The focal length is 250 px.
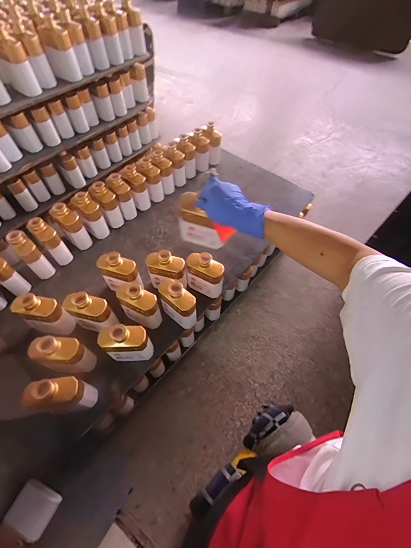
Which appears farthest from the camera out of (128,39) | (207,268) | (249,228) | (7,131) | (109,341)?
(128,39)

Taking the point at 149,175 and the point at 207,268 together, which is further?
the point at 149,175

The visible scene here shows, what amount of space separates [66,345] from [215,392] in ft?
1.84

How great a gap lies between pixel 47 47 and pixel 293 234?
3.566ft

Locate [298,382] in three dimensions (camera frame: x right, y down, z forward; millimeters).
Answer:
(352, 411, 958)

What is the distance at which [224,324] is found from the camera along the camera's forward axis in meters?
1.06

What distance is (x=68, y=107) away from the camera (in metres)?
0.98

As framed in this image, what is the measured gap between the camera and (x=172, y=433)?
2.773ft

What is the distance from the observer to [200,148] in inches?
42.91

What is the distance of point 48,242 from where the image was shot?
77.8 cm

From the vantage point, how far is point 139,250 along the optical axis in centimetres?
93.3

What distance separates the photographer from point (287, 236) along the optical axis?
40.1 cm

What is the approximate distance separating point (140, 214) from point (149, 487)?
92.8 cm

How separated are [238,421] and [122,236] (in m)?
0.78

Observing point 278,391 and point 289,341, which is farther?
point 289,341

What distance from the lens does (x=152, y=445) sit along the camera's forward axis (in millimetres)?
824

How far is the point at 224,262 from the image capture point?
886 mm

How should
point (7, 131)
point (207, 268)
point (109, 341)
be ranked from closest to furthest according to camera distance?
point (109, 341)
point (207, 268)
point (7, 131)

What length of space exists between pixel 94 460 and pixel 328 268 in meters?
0.89

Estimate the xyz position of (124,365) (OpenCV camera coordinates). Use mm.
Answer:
(-223, 252, 697)

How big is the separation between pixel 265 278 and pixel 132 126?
3.109ft

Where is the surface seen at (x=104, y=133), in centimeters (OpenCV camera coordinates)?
(-44.7, -62.1, 112.5)

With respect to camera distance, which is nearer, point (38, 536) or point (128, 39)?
point (38, 536)
